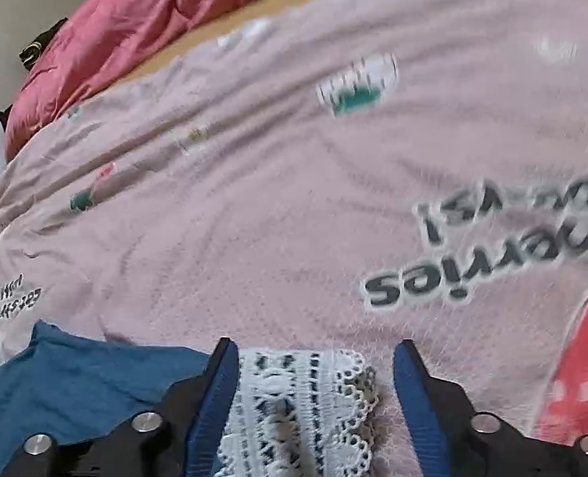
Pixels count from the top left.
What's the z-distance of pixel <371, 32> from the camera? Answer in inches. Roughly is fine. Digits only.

12

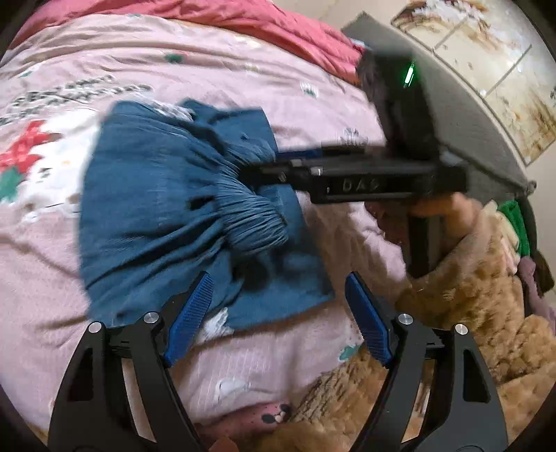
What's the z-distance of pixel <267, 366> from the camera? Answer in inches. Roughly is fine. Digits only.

5

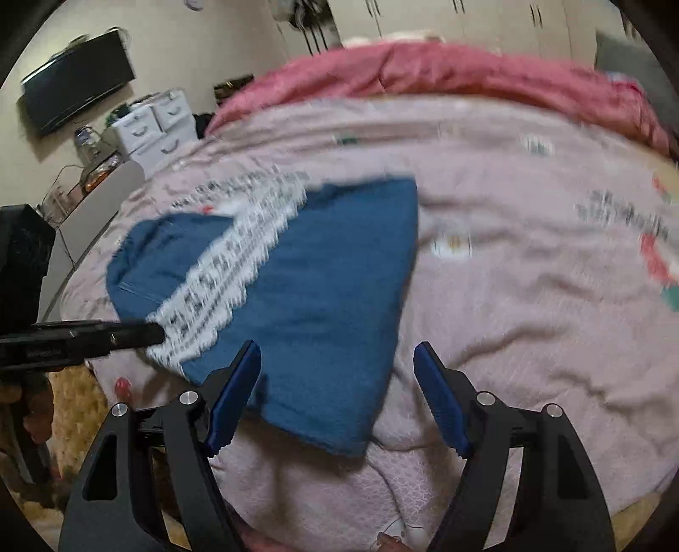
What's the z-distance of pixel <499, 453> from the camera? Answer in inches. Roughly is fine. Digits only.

2

